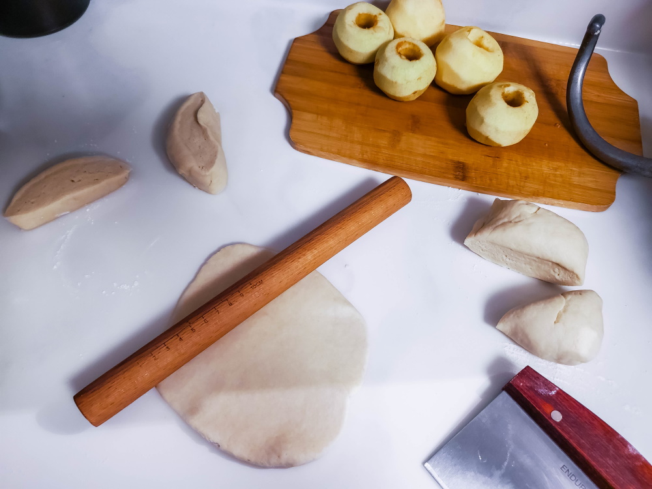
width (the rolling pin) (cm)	2.7
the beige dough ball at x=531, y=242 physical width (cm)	5.9
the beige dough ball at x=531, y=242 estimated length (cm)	10.1
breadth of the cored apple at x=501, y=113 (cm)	7.2
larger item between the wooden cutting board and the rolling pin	wooden cutting board
